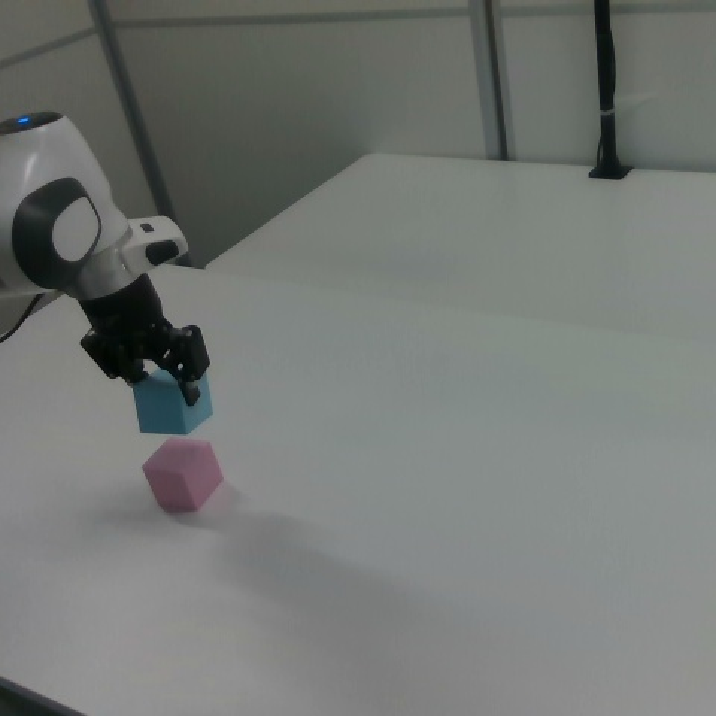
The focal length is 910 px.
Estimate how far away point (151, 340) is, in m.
0.992
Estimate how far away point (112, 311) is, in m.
0.941
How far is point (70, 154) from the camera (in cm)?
84.8
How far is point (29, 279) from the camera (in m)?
0.798
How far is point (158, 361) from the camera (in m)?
1.003
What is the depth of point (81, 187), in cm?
84.6
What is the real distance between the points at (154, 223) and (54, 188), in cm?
15.4
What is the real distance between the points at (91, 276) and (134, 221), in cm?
8.9
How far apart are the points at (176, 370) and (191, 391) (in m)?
0.037
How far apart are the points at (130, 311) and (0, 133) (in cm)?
21.2
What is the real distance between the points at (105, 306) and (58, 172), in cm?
15.6
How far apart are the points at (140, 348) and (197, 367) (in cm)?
6.4
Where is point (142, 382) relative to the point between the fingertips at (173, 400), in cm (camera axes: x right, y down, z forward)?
-3.2, -2.1, -1.3
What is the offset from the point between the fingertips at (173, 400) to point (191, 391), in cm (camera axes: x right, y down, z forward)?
3.0, -1.2, -2.8
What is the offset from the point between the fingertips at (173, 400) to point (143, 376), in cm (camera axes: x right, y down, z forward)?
-3.1, -2.8, -1.0
